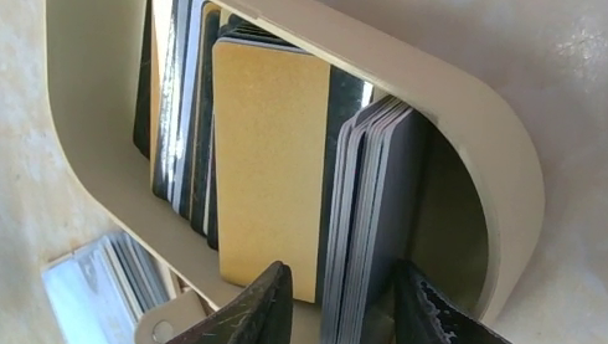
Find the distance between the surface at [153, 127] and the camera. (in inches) About 8.4in.
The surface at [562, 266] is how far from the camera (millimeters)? The depth is 145mm.
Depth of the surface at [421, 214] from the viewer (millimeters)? 161mm.
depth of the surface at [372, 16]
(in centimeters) The depth is 16.7cm.
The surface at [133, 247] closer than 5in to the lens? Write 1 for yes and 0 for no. 0
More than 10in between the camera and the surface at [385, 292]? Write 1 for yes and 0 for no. 0
